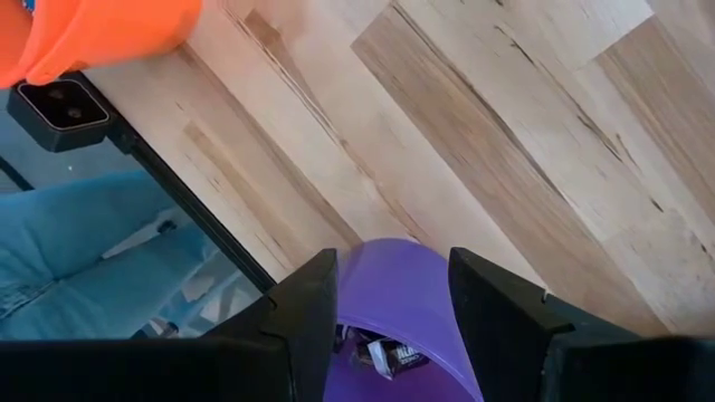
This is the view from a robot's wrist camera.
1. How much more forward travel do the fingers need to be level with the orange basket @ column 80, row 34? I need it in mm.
Approx. 87 millimetres.
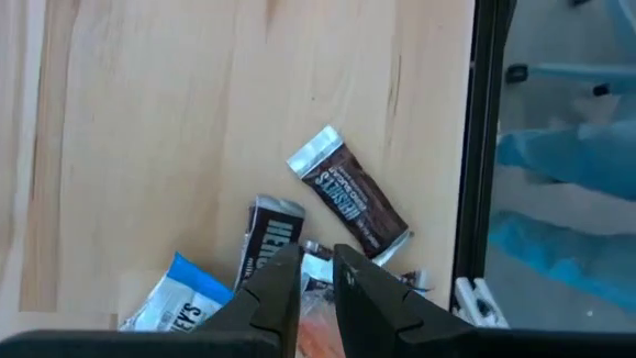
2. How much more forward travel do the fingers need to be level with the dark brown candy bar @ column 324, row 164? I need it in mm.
Approx. 87 millimetres.
